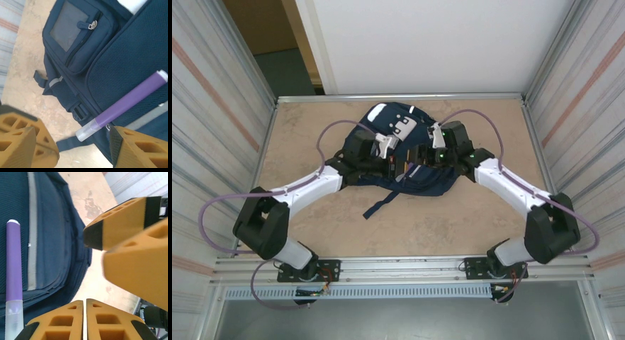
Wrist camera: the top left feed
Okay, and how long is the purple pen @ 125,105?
5.4 in
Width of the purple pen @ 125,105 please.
0.6 in
